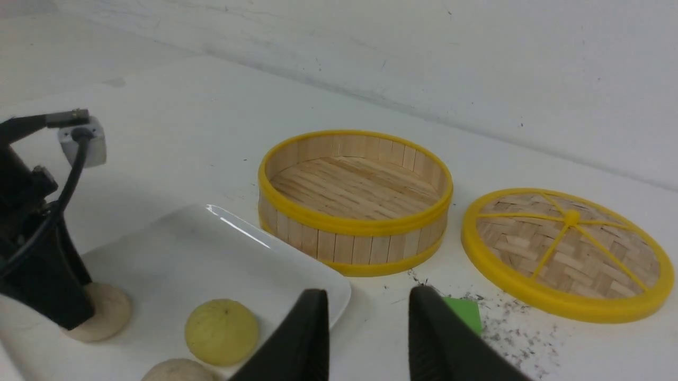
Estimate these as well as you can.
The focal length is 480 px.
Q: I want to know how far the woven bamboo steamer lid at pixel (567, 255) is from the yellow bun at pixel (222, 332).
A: 13.7 inches.
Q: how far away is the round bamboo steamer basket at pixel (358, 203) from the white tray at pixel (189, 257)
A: 7.6 inches.
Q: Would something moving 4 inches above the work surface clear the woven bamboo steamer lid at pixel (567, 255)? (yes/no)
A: Yes.
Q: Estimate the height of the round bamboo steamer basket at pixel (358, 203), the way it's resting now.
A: 2.6 inches.
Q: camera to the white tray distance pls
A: 19.2 inches.
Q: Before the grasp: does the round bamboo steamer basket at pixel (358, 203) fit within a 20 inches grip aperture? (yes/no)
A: Yes.
